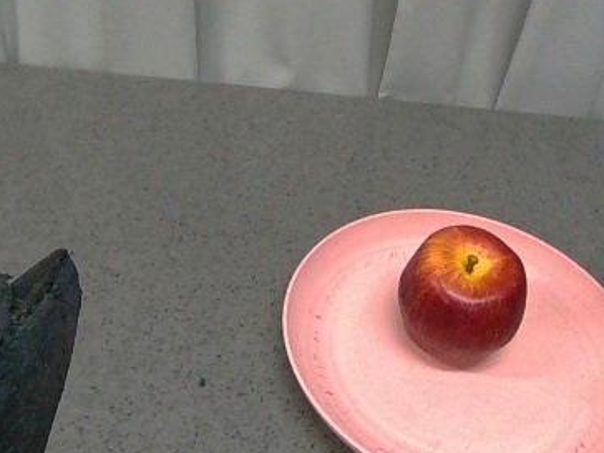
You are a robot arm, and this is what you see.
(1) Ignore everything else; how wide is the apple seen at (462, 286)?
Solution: Around 7.3 centimeters across.
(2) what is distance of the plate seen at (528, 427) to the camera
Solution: Depth: 39.4 centimeters.
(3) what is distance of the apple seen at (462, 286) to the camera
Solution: 39.1 centimeters or so.
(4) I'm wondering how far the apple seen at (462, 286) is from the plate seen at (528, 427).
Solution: Roughly 9.5 centimeters.
